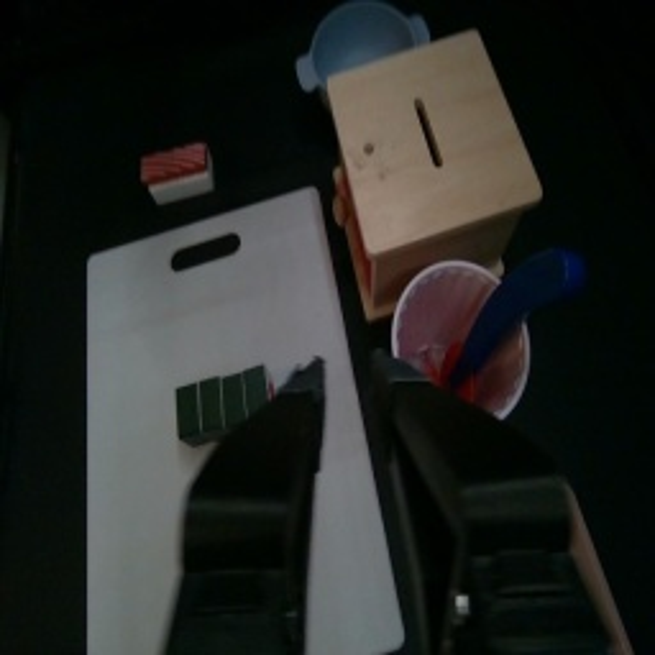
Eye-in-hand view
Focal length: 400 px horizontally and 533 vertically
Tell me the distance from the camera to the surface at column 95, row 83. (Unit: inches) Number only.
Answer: 21
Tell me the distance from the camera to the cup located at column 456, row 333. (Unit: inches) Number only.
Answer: 15
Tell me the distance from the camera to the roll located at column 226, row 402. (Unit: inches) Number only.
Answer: 14
